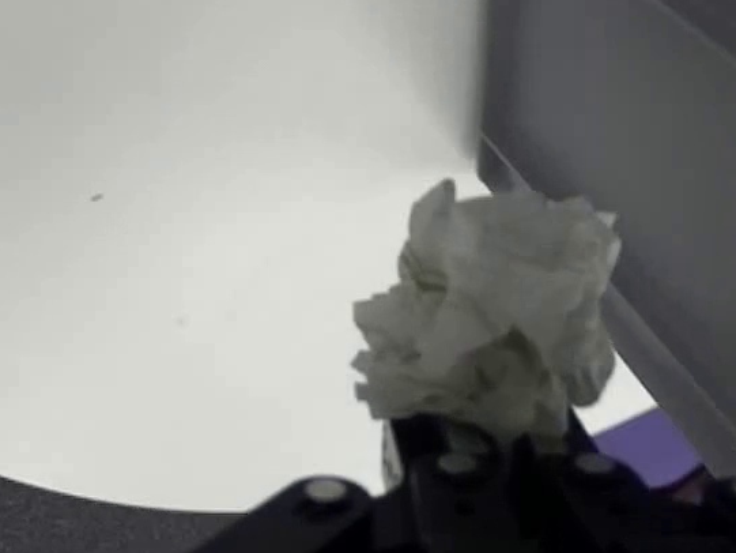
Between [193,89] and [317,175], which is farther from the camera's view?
[317,175]

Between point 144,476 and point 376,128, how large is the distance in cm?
35.0

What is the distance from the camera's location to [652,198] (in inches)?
18.79

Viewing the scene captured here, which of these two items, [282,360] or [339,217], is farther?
[282,360]

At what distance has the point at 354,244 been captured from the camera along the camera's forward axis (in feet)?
2.177

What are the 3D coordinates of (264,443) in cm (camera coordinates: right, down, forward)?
(-8.8, 14.2, 78.0)

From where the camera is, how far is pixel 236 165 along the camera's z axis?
0.576 meters

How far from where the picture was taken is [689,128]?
0.427 m

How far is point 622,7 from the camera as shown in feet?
1.456

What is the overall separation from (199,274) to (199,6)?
19.3 cm

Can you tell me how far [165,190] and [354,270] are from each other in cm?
16.9

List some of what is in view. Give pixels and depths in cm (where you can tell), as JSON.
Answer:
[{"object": "table", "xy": [2, 120], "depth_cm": 49.2}, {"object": "crumpled paper", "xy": [486, 297]}]

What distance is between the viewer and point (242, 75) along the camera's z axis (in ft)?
1.751

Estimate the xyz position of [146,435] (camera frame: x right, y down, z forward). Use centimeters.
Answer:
(-17.4, 12.4, 71.1)

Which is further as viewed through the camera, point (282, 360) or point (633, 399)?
point (633, 399)

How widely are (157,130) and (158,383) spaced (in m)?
0.221

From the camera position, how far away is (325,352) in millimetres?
730

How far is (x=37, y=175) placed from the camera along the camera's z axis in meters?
0.523
